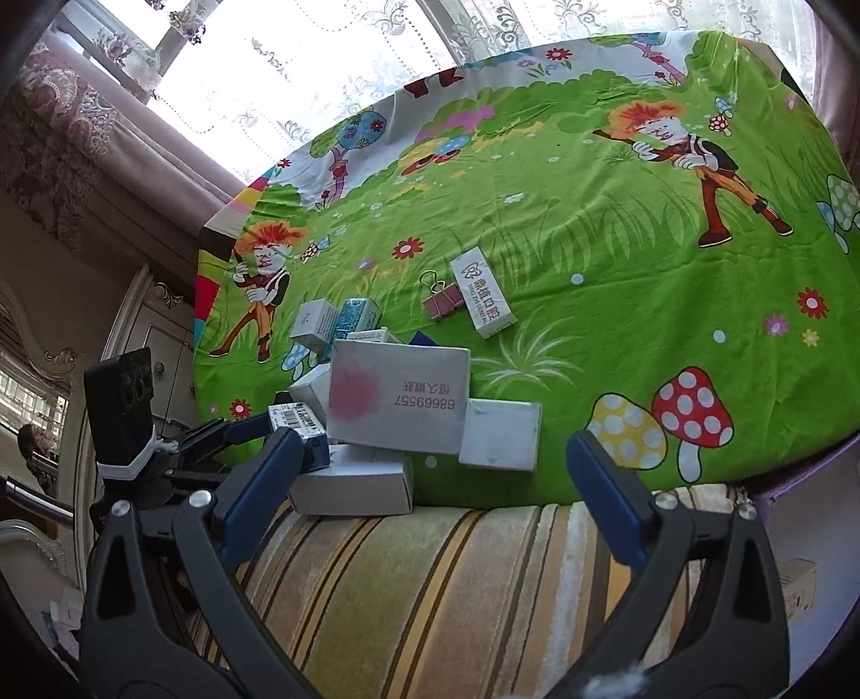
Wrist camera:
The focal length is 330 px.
> Estimate where the pink binder clip is relative to the camera in 3D, returning x, y, z in centimeters with axes x right, y down, z forward.
(0.7, -2.6, 28.4)
